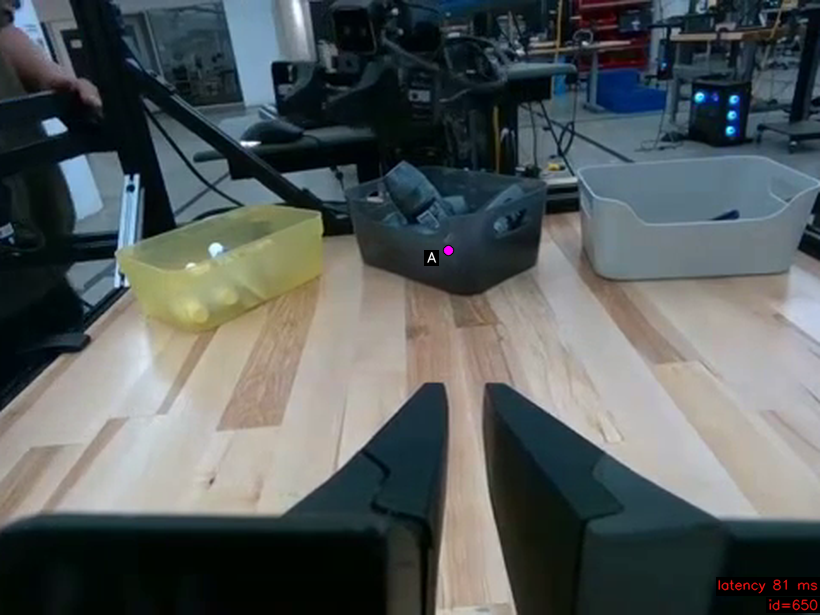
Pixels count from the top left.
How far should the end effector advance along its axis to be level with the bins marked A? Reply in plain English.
40.8 centimetres ahead.
